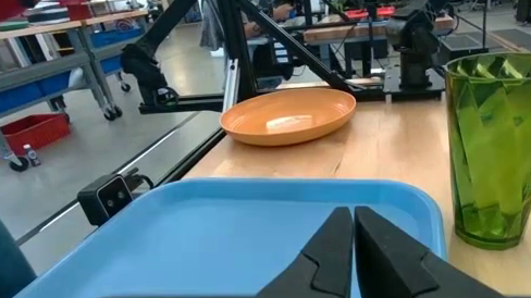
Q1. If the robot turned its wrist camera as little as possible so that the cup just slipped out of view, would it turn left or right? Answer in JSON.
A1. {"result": "left"}

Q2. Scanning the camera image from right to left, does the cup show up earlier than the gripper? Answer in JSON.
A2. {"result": "yes"}

